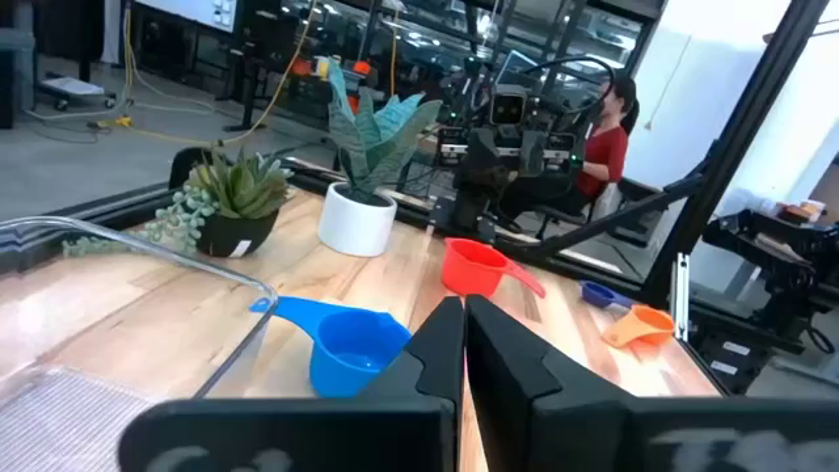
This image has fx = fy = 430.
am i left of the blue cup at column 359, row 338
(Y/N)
N
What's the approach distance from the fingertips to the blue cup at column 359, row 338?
22 cm
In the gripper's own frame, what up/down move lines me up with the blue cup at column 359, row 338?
down by 15 cm
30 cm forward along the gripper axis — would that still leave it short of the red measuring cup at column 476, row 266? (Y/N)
Y
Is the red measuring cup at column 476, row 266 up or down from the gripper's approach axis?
down
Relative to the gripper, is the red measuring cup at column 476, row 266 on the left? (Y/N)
N
